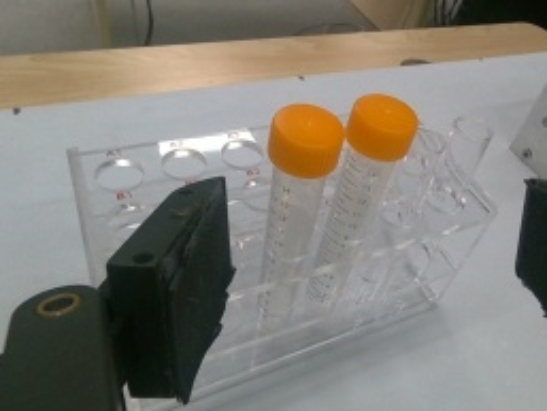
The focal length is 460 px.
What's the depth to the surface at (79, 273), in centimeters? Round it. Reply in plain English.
In this image, the depth of the surface at (79, 273) is roughly 23 centimeters.

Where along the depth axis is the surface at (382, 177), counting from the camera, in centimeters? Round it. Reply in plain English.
The distance from the camera to the surface at (382, 177) is 14 centimeters.

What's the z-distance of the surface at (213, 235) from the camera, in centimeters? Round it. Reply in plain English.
Along the camera's viewing axis, the surface at (213, 235) is 9 centimeters out.

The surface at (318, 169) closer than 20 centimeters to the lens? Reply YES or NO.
YES.

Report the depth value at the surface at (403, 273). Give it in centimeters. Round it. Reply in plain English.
In camera coordinates, the surface at (403, 273) has a depth of 21 centimeters.

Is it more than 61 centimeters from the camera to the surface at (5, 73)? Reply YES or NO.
NO.

